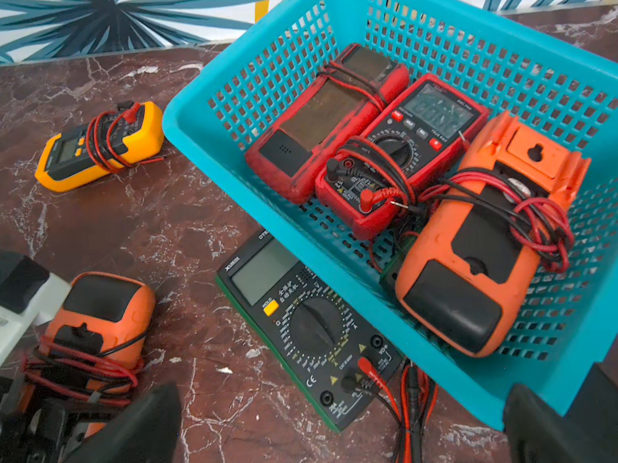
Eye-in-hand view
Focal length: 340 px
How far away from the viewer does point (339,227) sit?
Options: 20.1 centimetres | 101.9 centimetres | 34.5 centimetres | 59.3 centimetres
34.5 centimetres
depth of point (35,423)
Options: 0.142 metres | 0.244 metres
0.244 metres
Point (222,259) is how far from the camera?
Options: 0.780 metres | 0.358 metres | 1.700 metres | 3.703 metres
0.358 metres
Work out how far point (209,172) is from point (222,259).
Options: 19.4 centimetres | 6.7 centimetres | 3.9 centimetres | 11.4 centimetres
11.4 centimetres
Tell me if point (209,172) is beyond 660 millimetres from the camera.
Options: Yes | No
No
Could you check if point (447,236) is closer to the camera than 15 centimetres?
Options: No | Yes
No
